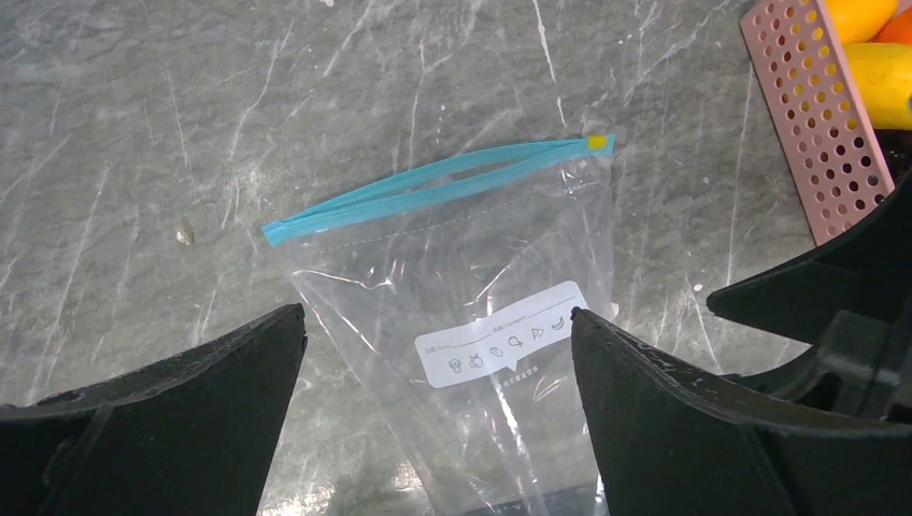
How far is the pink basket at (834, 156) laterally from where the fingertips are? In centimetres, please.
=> right 30.3 cm
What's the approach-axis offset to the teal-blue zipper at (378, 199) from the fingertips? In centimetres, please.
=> 19.4 cm
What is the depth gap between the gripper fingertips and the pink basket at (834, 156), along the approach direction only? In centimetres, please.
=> 21.5 cm
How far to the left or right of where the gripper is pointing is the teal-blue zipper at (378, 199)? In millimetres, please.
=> left 58 mm
